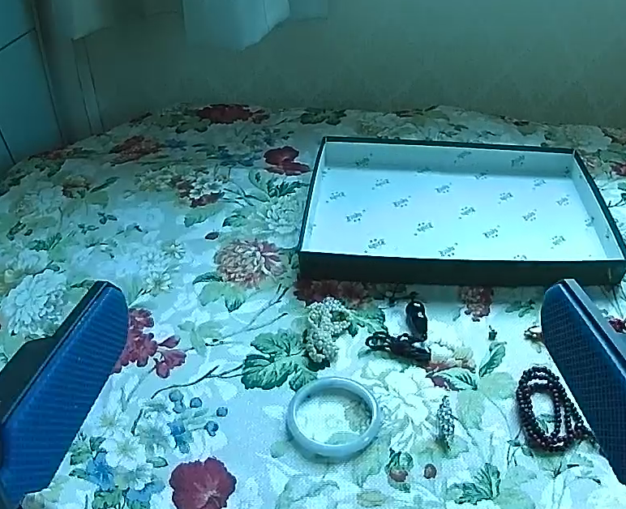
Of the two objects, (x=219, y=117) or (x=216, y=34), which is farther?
(x=219, y=117)

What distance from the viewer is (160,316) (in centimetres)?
44.8

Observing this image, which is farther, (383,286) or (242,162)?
(242,162)

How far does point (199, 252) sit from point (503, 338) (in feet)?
1.01

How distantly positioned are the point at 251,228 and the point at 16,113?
510 mm

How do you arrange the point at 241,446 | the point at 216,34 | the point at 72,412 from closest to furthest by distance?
the point at 72,412 → the point at 241,446 → the point at 216,34

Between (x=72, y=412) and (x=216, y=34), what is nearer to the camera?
(x=72, y=412)

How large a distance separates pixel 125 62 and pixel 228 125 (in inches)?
10.48

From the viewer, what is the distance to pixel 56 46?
0.77 meters

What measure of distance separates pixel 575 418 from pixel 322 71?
651 millimetres

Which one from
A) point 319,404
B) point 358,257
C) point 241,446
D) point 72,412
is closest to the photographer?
point 72,412

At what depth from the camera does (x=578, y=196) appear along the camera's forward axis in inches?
21.88

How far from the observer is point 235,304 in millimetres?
462

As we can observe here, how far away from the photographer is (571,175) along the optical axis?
1.902ft

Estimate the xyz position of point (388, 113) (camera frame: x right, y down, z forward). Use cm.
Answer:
(11.9, -22.0, 75.4)

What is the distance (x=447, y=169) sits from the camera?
607 mm

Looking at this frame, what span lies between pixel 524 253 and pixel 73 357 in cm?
48.0

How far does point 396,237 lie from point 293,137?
0.27 m

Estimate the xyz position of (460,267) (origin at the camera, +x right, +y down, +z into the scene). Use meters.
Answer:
(0.135, 0.014, 0.449)

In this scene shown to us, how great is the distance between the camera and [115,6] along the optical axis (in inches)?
25.81

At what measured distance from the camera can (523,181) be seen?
58.4 cm

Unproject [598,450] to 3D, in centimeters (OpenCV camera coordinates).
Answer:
(21.5, 16.6, 32.5)

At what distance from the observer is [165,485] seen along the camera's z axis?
328 mm
